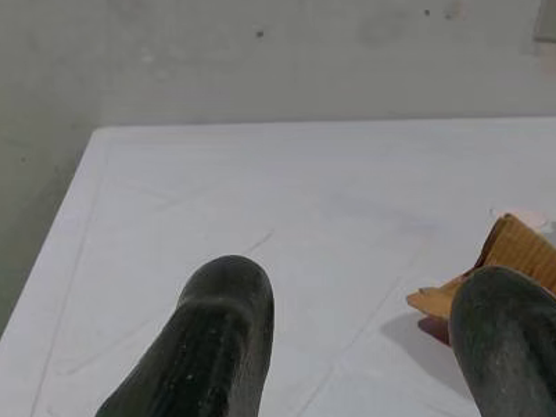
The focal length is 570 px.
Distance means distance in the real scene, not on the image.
Length of the straight line joining the spot at pixel [325, 126] and the spot at pixel [355, 25]? 160 mm.
does the spot at pixel [200, 108] exceed 600 mm in distance from the camera Yes.
how far the spot at pixel [484, 360] from the spot at pixel [513, 0] 899 mm.
Determine whether the spot at pixel [484, 360] is positioned farther from the camera than the spot at pixel [513, 0]. No.
Is it the spot at pixel [312, 383] or the spot at pixel [355, 25] that's farther from the camera? The spot at pixel [355, 25].
